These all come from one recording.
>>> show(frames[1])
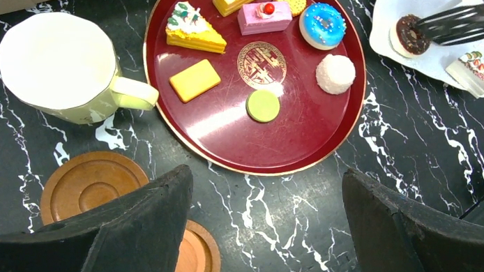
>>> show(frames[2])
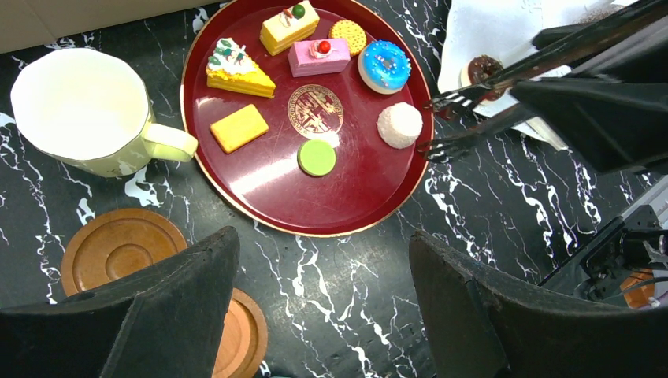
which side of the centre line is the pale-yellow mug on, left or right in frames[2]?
left

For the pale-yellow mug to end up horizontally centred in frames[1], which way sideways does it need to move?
right

